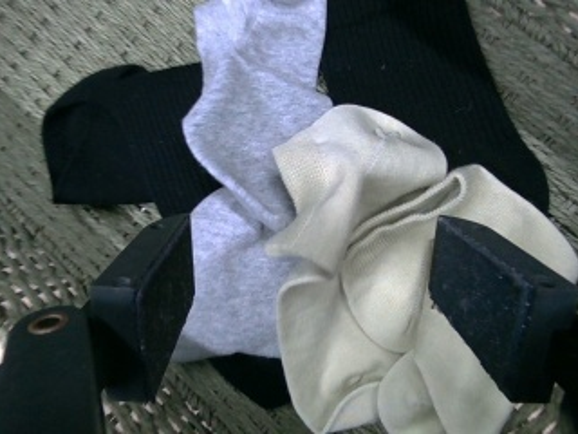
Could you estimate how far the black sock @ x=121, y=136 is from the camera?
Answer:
Approx. 20.3 centimeters
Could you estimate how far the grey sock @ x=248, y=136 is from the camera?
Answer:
Approx. 17.5 centimeters
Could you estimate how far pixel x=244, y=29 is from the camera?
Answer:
Approx. 18.0 centimeters
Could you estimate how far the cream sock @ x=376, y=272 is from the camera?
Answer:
Approx. 17.6 centimeters
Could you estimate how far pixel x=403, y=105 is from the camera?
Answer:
Approx. 18.6 centimeters
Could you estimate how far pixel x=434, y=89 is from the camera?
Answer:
Approx. 18.4 centimeters
